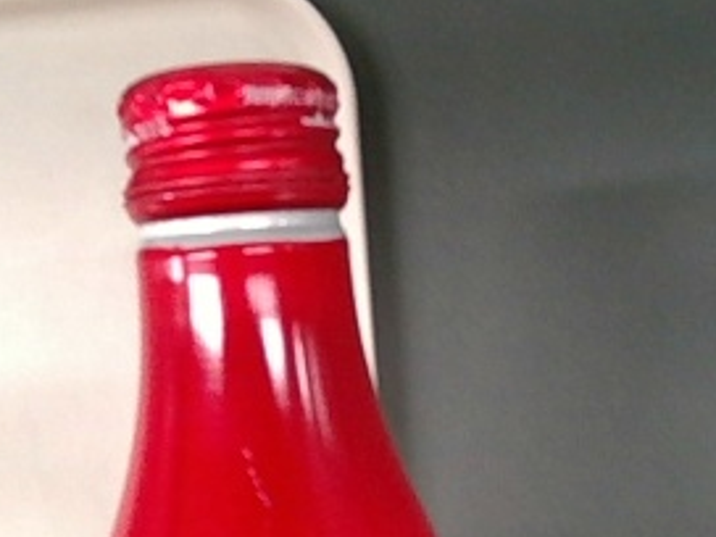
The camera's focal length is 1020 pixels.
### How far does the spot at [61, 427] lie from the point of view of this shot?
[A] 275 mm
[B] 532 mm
A

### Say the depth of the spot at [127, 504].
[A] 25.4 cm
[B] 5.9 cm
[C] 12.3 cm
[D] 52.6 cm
C

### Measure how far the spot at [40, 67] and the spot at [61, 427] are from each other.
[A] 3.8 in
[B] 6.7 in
A

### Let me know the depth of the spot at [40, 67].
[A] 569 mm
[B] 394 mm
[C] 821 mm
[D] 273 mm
D

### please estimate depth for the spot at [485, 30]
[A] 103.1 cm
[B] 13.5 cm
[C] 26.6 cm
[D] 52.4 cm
C

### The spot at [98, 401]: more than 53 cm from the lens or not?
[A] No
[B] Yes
A

